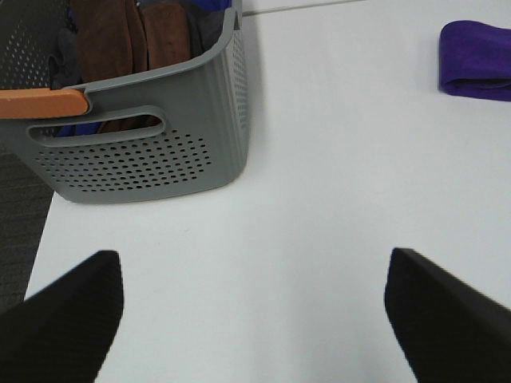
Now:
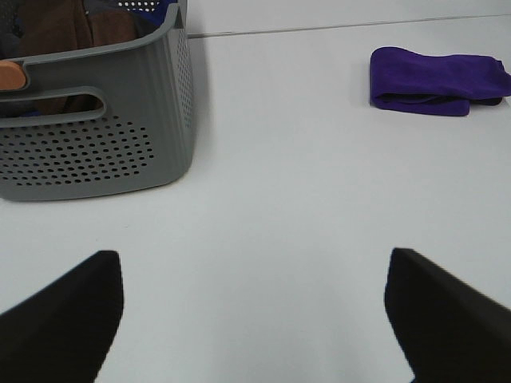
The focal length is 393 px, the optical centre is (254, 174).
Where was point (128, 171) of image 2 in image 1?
[186, 177]
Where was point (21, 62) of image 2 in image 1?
[83, 89]
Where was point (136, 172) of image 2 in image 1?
[193, 178]
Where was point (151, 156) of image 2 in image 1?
[208, 163]
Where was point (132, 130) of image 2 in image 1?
[190, 141]
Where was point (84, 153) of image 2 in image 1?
[144, 164]
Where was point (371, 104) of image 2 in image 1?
[440, 90]
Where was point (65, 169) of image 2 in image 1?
[126, 177]
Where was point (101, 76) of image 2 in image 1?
[160, 97]
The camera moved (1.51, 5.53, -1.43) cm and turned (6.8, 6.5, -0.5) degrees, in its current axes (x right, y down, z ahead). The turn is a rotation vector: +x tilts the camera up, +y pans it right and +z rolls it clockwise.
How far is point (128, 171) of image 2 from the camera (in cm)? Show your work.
Same point in image 1: (186, 177)
Lens distortion: small
Without the rotation = (186, 177) rotated by (-6.8, -6.5, 0.5) degrees = (138, 224)
Disparity in y = 224 - 171 = 53 px
Pixels from centre = 224 - 174 = 50 px
Depth = (focal length · move down - pixels from centre · move ahead) / disparity = (393 · 5.53 - 50 · (-1.43)) / 53 = (2173.29 - (-71.5)) / 53 = 2244.79 / 53 = 42.4 cm
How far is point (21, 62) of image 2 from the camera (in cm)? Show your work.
Same point in image 1: (83, 89)
Lens distortion: small
Without the rotation = (83, 89) rotated by (-6.8, -6.5, 0.5) degrees = (32, 132)
Disparity in y = 132 - 62 = 70 px
Pixels from centre = 132 - 174 = -42 px
Depth = (focal length · move down - pixels from centre · move ahead) / disparity = (393 · 5.53 - (-42) · (-1.43)) / 70 = (2173.29 - 60.06) / 70 = 2113.23 / 70 = 30.2 cm
